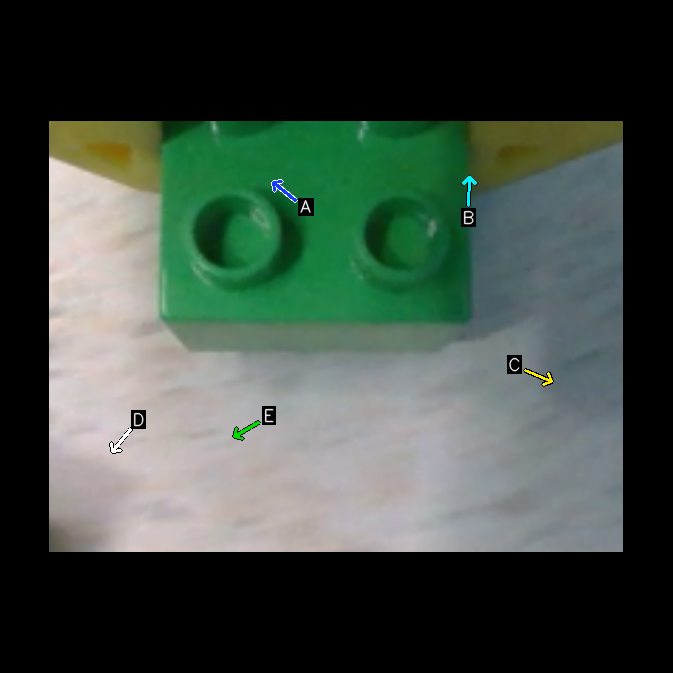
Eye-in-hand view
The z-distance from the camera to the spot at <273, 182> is 0.079 meters.
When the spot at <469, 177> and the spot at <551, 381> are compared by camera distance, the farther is the spot at <551, 381>.
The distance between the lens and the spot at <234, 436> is 0.101 meters.
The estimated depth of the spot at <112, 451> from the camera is 0.099 meters.
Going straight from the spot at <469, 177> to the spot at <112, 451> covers 0.058 meters.
